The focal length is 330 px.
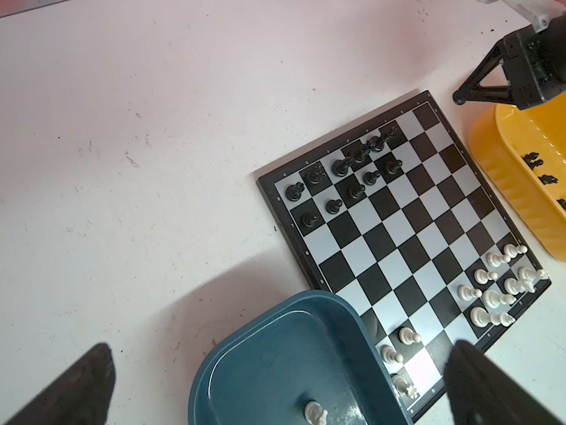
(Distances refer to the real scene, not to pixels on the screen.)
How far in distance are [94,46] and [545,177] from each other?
61.5 cm

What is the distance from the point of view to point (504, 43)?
0.986 feet

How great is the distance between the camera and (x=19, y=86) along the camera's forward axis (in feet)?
1.14

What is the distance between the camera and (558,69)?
0.967ft

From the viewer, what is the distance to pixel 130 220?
349mm

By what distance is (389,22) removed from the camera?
49.7cm

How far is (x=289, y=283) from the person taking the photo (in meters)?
0.38

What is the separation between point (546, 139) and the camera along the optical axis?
518mm

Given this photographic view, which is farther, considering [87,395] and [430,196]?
[430,196]

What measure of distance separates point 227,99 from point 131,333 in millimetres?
262

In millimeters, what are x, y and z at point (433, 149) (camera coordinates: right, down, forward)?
(200, -81, 445)

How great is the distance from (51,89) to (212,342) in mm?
310

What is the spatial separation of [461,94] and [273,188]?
250 millimetres

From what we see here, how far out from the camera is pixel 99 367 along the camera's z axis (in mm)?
94

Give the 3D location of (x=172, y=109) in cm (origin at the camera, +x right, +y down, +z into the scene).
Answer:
(-13.2, -11.5, 38.4)

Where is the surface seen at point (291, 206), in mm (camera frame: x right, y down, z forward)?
(9, -8, 379)

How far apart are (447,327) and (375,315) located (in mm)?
89

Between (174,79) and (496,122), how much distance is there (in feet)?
1.33

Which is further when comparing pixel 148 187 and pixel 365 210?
pixel 365 210

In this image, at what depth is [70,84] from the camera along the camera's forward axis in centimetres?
36.1

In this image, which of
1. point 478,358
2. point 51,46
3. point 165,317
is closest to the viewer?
point 478,358

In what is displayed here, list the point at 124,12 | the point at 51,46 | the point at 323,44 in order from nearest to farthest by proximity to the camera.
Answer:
the point at 51,46 → the point at 124,12 → the point at 323,44
